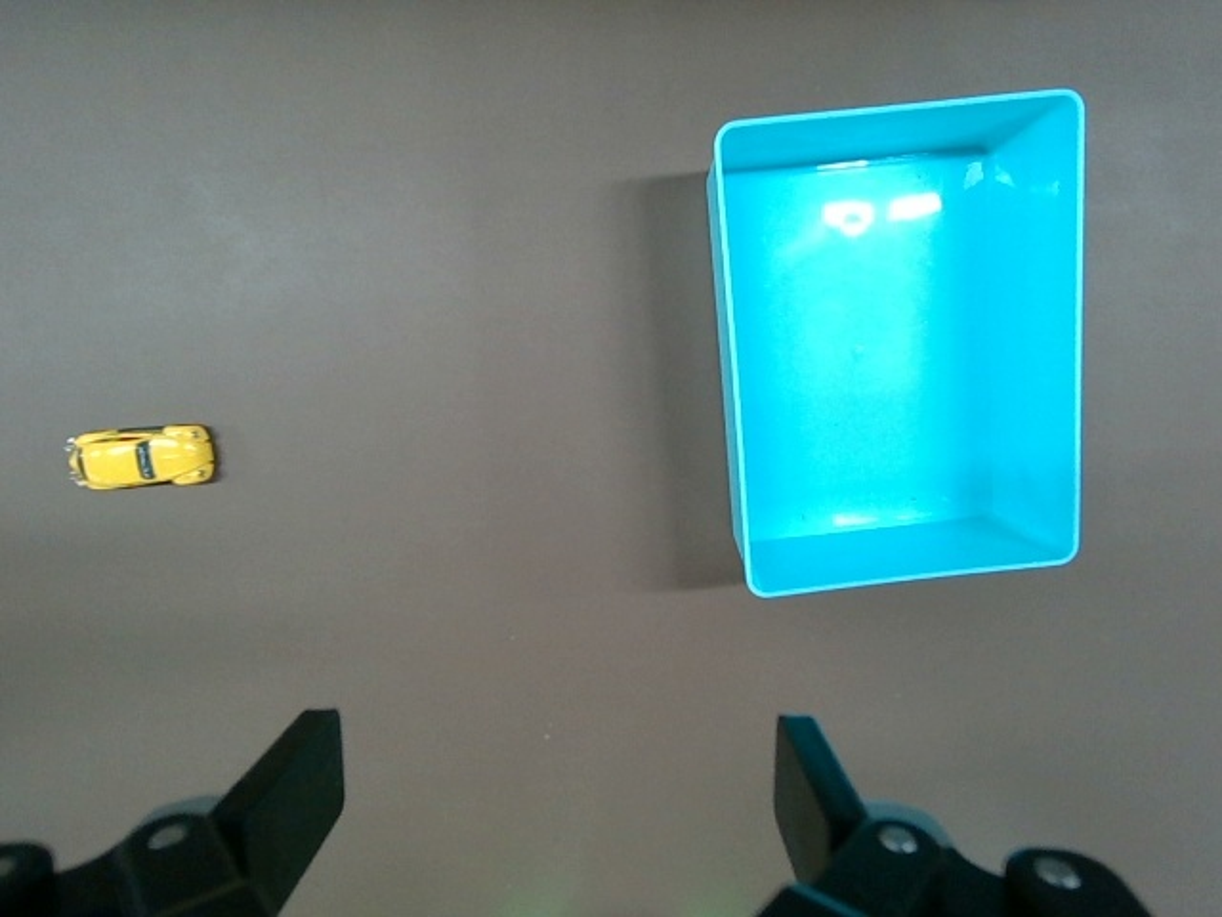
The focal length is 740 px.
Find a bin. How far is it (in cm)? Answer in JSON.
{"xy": [898, 342], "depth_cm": 59.9}
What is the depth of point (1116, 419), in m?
0.613
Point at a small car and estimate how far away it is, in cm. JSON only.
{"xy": [140, 459], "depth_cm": 56.5}
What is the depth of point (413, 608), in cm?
62.5
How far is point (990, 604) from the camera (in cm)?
63.9
